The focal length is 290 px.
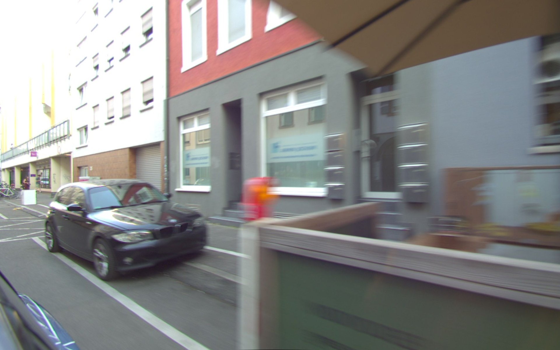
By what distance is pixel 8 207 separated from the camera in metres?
17.5

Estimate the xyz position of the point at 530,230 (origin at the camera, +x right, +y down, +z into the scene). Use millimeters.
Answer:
(3238, 699, 3704)

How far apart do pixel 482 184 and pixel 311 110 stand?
392cm

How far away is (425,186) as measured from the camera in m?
4.76

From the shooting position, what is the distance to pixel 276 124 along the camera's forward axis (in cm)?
768

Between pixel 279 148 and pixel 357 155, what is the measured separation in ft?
7.13

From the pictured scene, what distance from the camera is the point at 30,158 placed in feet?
92.4

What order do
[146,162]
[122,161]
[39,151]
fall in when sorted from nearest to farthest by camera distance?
[146,162] → [122,161] → [39,151]

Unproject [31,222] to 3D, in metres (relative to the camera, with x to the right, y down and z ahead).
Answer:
(-9.09, 1.74, 10.81)

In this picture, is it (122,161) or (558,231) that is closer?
(558,231)

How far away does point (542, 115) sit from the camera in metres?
3.93

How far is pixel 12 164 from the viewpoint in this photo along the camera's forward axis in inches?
1398

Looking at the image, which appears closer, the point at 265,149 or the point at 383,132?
the point at 383,132

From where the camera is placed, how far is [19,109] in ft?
117

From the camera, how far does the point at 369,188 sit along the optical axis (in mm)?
6174

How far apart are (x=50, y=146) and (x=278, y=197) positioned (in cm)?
2339

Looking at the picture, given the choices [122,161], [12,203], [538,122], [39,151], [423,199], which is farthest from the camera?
[39,151]

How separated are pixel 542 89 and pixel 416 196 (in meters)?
2.15

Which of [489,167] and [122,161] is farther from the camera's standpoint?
[122,161]

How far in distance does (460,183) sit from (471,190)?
17cm

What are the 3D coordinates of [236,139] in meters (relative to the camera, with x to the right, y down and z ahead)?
(-1.18, -1.01, 8.80)

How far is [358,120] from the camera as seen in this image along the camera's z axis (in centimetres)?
601

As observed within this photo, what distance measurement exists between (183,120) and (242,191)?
10.9ft
